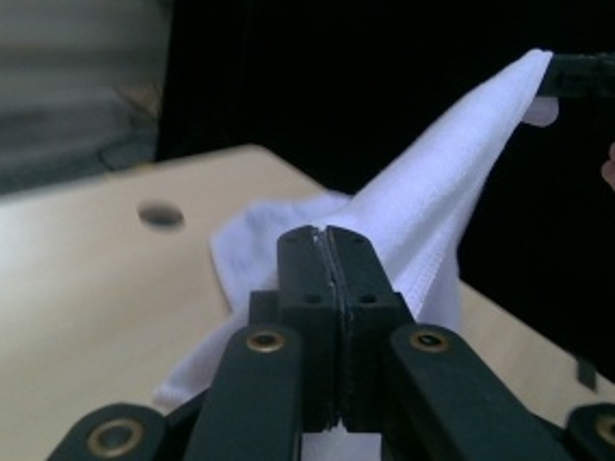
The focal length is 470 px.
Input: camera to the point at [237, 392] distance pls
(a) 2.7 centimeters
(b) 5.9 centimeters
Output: b
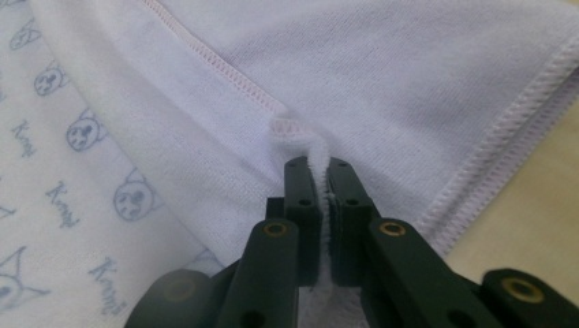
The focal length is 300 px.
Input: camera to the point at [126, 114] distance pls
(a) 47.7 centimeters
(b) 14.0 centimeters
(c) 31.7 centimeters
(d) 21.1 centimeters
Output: b
